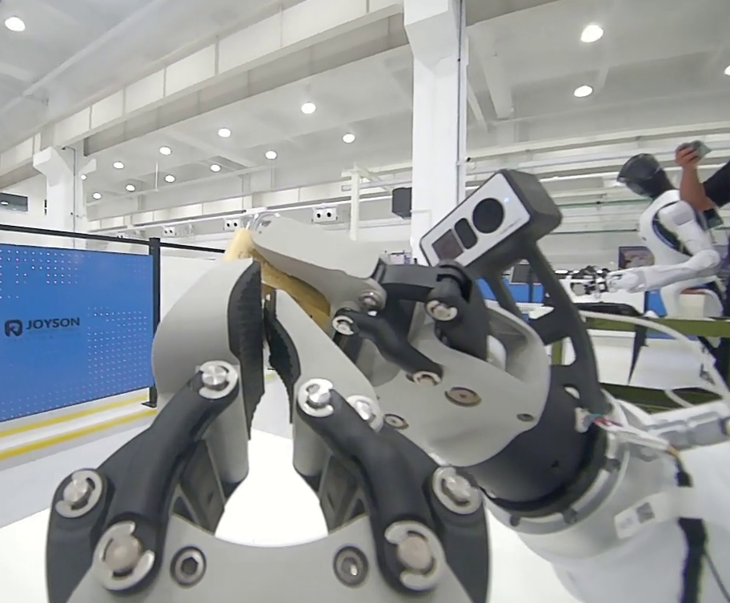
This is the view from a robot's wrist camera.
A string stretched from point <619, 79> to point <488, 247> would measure 10.11 meters.
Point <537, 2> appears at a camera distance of 6.43 meters.
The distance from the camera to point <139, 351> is 2.31 meters.
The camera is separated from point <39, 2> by 6.66 meters.
